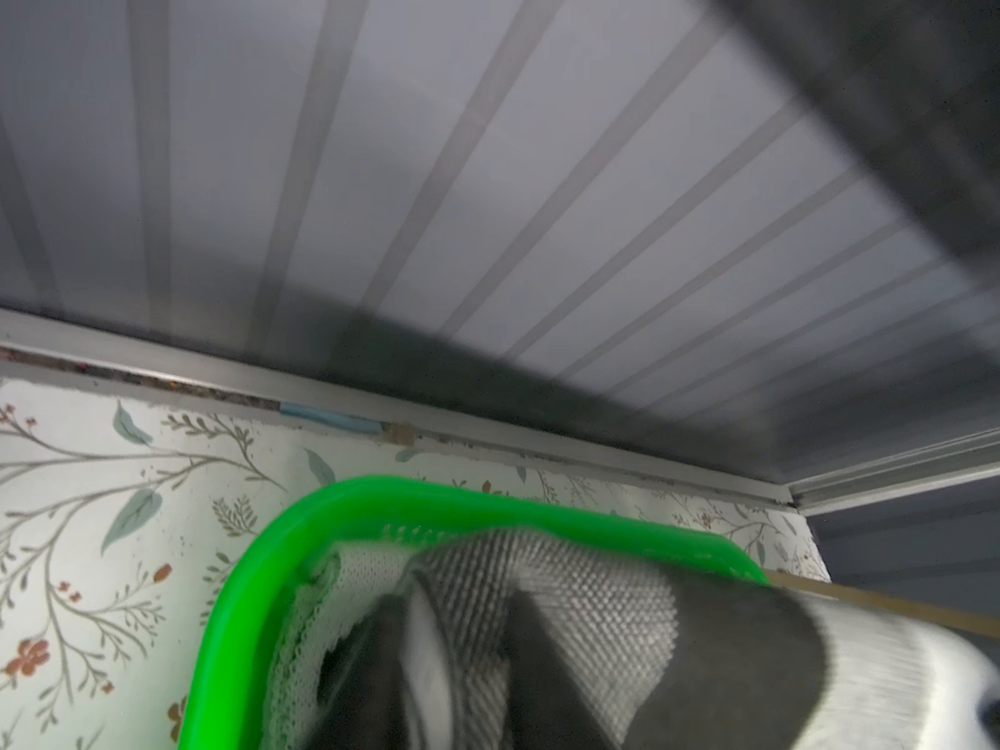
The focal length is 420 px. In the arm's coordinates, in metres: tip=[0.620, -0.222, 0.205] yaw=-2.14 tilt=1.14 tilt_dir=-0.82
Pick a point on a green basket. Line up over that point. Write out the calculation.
Green basket: at (368, 509)
Where the gripper would land: (288, 656)
Offset right in the picture ≈ 0.008 m
Offset up in the picture ≈ 0.050 m
Picture right, in the arm's axes = (cos(yaw), sin(yaw)) = (cos(-2.14), sin(-2.14)) = (-0.539, -0.842)
Picture up, in the arm's axes = (-sin(yaw), cos(yaw)) = (0.842, -0.539)
Move = offset right · picture right + offset up · picture up = 0.008 · (-0.539, -0.842) + 0.050 · (0.842, -0.539) = (0.038, -0.034) m
Target = tip + move = (0.620, -0.222) + (0.038, -0.034) = (0.658, -0.256) m
Length of the move = √(0.038² + (-0.034)²) = 0.051 m
Already lined up (within 0.02 m)? 0.051 ≥ 0.02, so no
